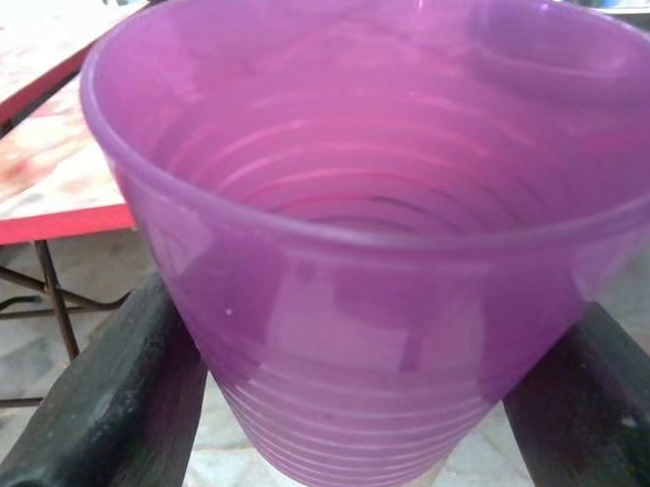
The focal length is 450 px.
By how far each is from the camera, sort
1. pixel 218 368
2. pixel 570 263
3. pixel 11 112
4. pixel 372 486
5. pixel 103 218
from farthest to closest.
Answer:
pixel 11 112, pixel 103 218, pixel 372 486, pixel 218 368, pixel 570 263

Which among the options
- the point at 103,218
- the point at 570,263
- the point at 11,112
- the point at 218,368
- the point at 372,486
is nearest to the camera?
the point at 570,263

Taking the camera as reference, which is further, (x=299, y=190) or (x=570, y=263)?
(x=299, y=190)

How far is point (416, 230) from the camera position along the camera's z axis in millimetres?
99

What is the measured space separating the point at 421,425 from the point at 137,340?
0.043 meters

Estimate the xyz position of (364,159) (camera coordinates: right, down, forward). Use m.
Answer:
(0.008, -0.018, 0.094)

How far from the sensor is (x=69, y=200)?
10.69 inches

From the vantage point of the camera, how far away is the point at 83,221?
25.7 cm

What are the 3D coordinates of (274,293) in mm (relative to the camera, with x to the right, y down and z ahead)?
(-6, 5, 49)

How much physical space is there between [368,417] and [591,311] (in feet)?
0.124

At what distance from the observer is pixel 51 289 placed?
805mm

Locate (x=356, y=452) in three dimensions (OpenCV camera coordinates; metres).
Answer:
(0.005, 0.034, 0.072)

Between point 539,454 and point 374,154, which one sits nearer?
point 539,454

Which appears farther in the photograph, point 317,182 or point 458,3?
point 317,182

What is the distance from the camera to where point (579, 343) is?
0.064 m

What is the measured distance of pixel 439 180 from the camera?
0.298ft

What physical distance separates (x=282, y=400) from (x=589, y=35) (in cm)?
6.9

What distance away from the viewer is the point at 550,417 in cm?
6.8

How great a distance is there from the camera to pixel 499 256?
1.67 inches

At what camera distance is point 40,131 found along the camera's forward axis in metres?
0.373

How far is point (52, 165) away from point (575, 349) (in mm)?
347

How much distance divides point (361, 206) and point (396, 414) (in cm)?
5.1

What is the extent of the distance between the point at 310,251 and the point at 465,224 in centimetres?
5.6
